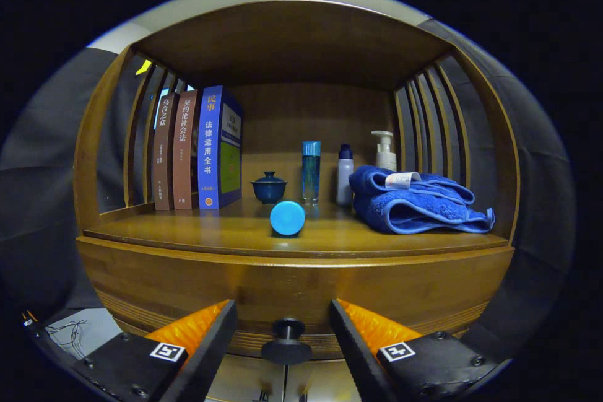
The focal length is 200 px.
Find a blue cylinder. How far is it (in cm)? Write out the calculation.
Location: (287, 217)
Edges: (269, 219), (304, 219)
Size in the image = 304 − 269 = 35 px
Physical size ≈ 3.2 cm
Distance = focal length × physical size / size in the image = 200 × 3.2 / 35 = 18.3 cm
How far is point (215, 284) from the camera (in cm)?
13.9
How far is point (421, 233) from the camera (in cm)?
18.3
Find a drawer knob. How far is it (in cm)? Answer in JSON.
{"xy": [286, 345], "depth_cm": 10.9}
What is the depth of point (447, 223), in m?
0.174
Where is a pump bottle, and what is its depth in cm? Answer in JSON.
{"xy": [385, 152], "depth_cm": 36.0}
